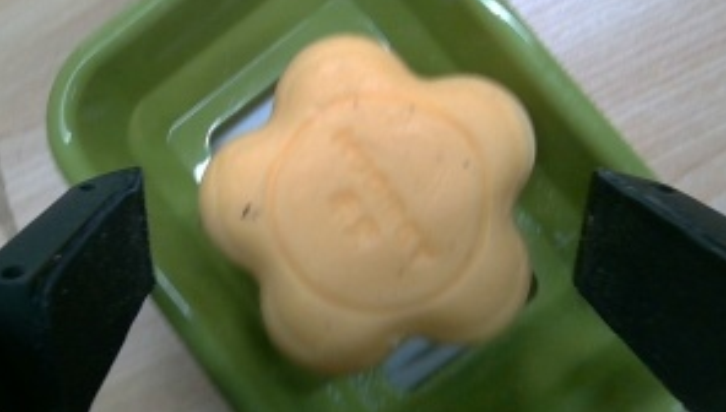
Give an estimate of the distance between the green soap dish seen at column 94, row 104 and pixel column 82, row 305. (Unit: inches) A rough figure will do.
Estimated: 2 inches.
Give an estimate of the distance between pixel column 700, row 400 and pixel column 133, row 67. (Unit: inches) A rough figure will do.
Estimated: 5 inches.
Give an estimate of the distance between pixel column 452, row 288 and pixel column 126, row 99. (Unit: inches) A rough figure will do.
Estimated: 3 inches.
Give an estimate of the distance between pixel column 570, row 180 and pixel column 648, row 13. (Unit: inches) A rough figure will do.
Estimated: 2 inches.
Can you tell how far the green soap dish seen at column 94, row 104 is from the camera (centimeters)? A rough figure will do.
Approximately 11 centimeters.
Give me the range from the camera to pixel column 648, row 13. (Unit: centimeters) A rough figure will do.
I'd estimate 14 centimeters.
